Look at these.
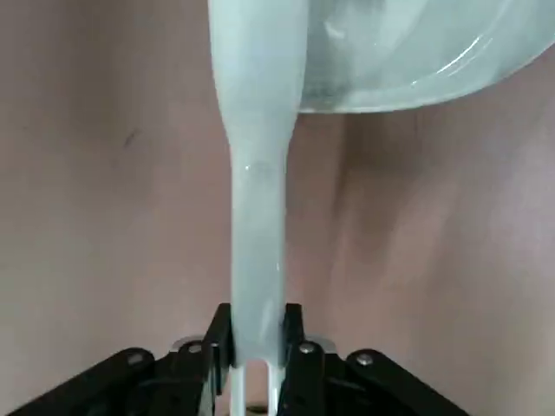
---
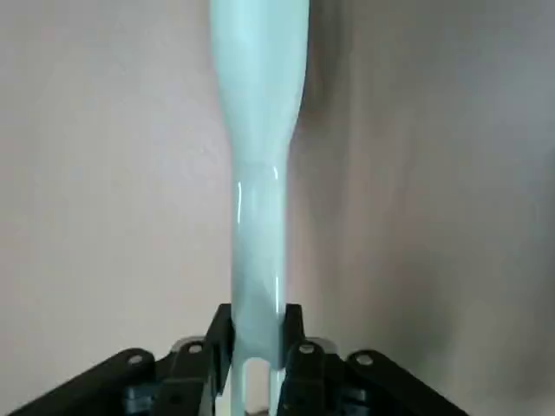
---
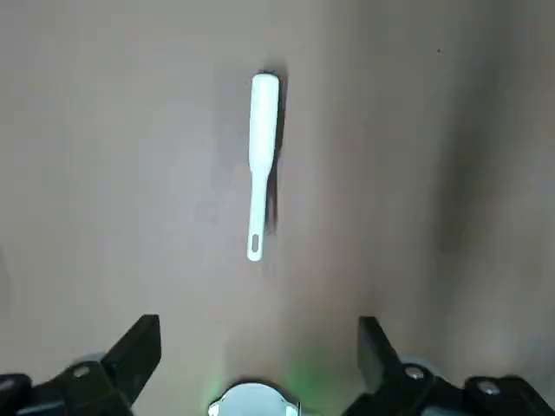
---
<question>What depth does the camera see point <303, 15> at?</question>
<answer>about 50 centimeters</answer>
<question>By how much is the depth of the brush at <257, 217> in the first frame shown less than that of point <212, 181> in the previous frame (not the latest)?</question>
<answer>17 centimeters</answer>
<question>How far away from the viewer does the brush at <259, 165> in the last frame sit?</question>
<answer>about 52 centimeters</answer>
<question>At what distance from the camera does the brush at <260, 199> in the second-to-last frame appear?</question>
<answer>about 14 centimeters</answer>
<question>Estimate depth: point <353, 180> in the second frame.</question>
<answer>about 31 centimeters</answer>
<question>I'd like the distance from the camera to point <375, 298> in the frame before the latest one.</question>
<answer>about 38 centimeters</answer>
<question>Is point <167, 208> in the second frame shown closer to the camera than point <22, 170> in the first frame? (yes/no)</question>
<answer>no</answer>
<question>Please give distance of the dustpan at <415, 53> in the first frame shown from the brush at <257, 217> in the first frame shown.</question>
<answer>about 12 centimeters</answer>
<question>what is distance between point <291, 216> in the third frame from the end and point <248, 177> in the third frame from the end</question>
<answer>about 12 centimeters</answer>
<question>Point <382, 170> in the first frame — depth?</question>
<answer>about 24 centimeters</answer>
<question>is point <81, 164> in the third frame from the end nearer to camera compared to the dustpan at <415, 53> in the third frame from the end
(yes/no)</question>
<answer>no</answer>
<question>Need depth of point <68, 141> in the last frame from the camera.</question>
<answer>about 56 centimeters</answer>
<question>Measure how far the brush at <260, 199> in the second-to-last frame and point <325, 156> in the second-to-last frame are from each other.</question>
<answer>about 17 centimeters</answer>
